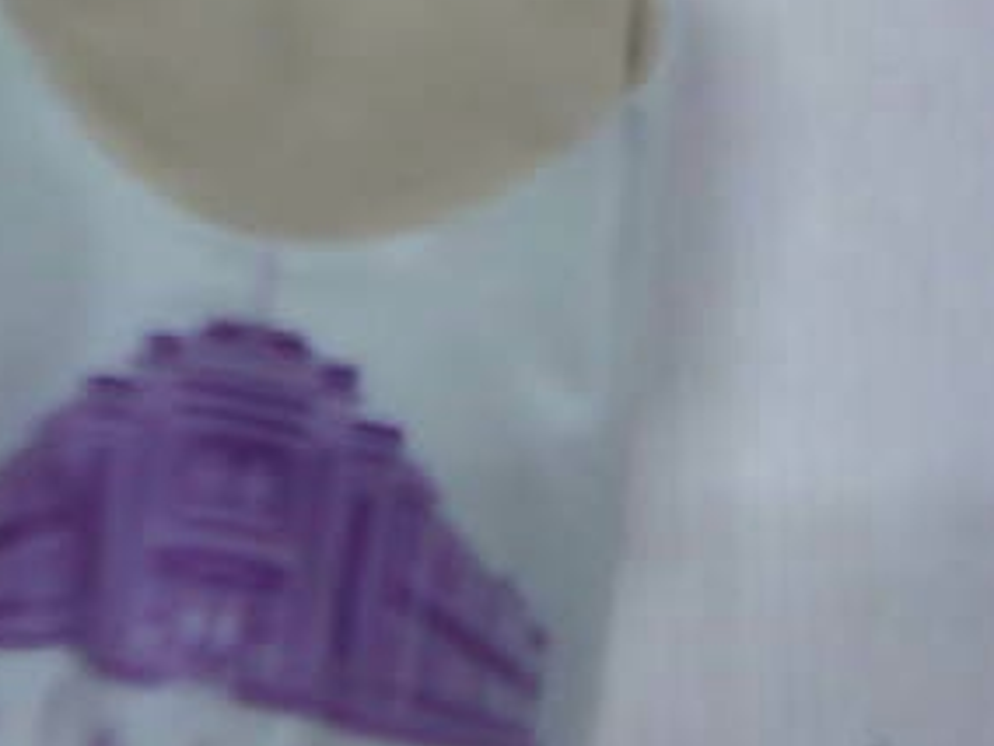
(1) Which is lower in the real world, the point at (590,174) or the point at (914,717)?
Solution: the point at (914,717)
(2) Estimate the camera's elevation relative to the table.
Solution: roughly 134 millimeters
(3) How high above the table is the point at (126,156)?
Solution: roughly 27 millimeters
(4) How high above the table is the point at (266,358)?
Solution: roughly 28 millimeters
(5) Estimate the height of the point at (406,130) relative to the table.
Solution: roughly 28 millimeters
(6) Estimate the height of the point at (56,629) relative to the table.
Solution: roughly 27 millimeters
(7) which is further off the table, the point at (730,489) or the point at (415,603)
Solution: the point at (415,603)
